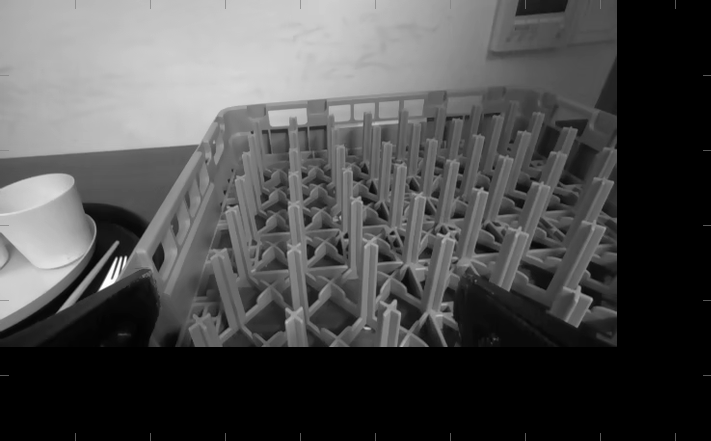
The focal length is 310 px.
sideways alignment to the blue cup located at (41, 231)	10 inches left
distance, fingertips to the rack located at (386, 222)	11 inches
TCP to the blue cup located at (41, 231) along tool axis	7 inches
